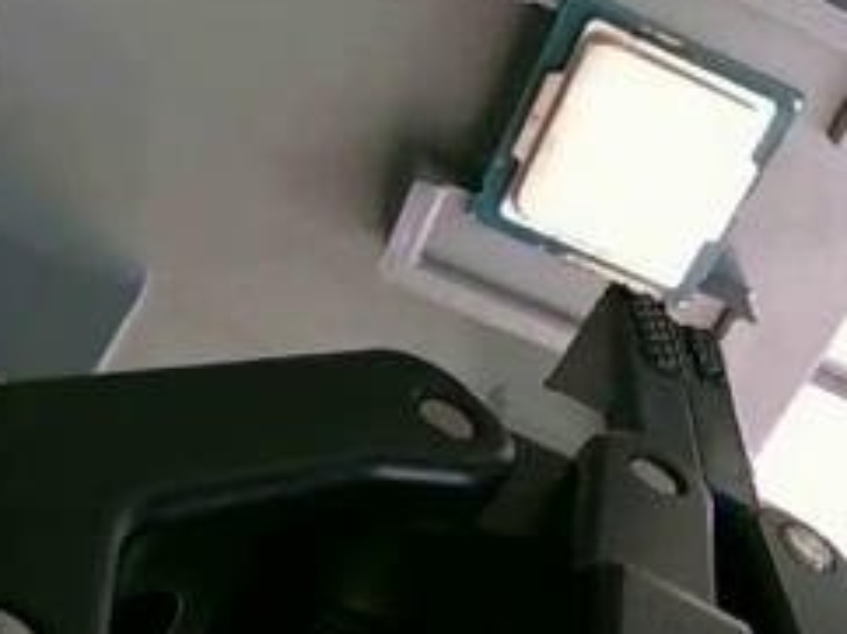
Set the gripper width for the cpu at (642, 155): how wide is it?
Looks like 3.6 cm.

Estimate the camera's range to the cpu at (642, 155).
That's 20.2 cm.

